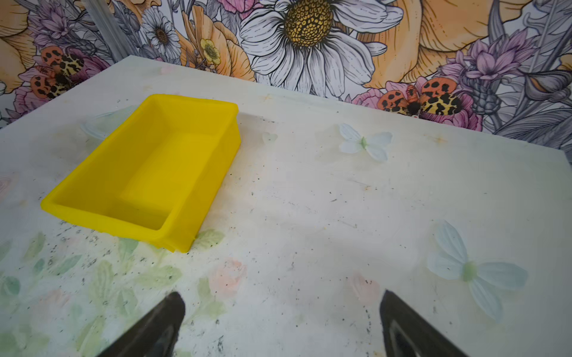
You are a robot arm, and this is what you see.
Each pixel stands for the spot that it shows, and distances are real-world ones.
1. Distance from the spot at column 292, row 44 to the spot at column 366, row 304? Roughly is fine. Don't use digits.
nineteen inches
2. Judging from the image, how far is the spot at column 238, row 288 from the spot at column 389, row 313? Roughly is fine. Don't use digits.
eight inches
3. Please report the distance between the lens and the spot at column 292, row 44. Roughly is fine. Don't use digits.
eighteen inches
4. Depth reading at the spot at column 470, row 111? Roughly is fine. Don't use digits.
fifteen inches
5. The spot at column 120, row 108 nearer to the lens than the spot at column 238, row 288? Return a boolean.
false
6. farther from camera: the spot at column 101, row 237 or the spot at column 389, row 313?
the spot at column 101, row 237
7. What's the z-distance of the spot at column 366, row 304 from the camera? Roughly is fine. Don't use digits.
nine inches
